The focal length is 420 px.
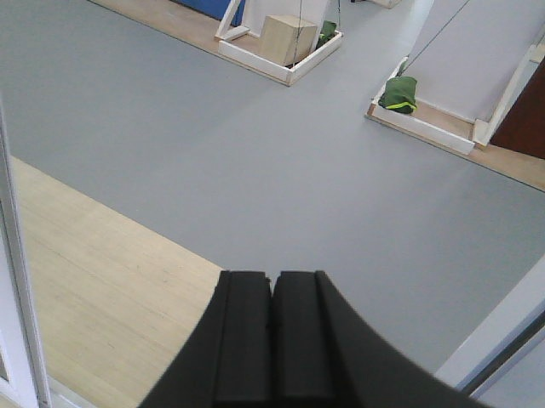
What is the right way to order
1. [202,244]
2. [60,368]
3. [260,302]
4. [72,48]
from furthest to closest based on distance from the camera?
[72,48]
[202,244]
[60,368]
[260,302]

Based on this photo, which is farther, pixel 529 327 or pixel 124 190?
pixel 124 190

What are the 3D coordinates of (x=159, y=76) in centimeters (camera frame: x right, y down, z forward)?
(-63.3, -63.6, 236.2)

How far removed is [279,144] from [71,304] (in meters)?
1.229

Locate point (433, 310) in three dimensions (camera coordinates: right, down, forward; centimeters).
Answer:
(56.5, 42.9, 150.3)

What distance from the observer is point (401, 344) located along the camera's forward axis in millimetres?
1359

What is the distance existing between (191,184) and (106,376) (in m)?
0.819

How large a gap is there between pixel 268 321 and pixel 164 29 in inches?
121.16

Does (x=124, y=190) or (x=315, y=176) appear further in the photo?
(x=315, y=176)

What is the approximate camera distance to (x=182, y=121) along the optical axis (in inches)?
80.57

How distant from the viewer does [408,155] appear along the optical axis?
2.350m

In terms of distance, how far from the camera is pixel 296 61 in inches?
112.77

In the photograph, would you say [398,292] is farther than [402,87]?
No

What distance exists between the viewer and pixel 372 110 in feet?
8.519

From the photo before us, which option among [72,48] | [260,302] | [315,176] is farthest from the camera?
[72,48]

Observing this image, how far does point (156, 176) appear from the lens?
1.678 meters

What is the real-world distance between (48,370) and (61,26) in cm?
224.3

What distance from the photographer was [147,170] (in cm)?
169.8

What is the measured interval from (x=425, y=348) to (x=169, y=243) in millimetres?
901

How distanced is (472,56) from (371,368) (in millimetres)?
3048

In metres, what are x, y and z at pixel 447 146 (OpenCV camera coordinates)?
(1.036, -0.257, 2.525)

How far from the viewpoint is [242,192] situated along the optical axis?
1.732 metres

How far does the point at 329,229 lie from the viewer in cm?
169.1
